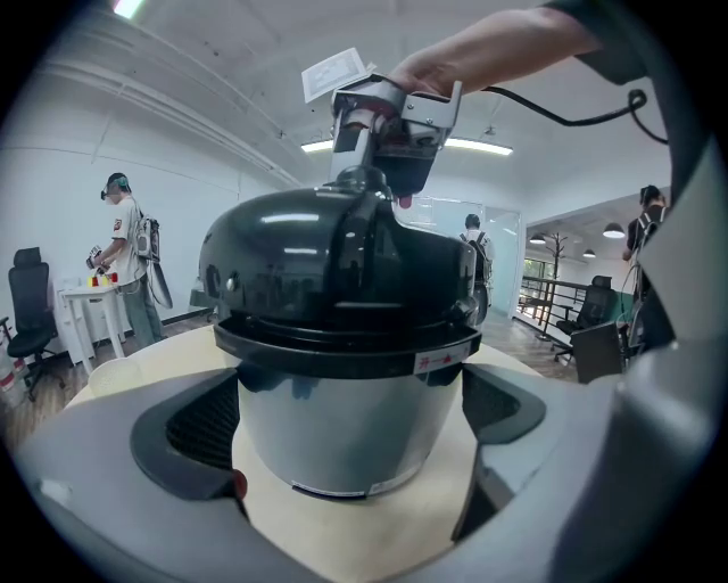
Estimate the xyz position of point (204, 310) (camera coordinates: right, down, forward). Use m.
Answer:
(-2.607, 0.359, 2.263)

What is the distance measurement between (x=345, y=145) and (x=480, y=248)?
191.3 cm

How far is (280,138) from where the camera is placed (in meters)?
2.054

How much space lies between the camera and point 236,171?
2416mm

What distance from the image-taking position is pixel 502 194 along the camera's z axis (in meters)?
2.855

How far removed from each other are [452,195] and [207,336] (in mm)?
4240

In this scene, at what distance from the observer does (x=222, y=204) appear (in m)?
2.343

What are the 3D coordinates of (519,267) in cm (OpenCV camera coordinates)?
(343.6, -47.2, 291.1)

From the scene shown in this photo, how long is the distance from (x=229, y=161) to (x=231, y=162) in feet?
0.197

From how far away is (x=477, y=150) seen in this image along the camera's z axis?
2.757 meters

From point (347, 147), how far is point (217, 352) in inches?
18.99

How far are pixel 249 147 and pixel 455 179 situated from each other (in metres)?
3.996

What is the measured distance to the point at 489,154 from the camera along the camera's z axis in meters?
2.699

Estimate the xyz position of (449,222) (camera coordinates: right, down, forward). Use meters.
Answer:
(1.897, -1.408, 3.266)

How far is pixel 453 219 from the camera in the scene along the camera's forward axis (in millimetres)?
3235

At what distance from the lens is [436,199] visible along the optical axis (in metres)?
3.239

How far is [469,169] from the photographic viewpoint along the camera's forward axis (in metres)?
2.917
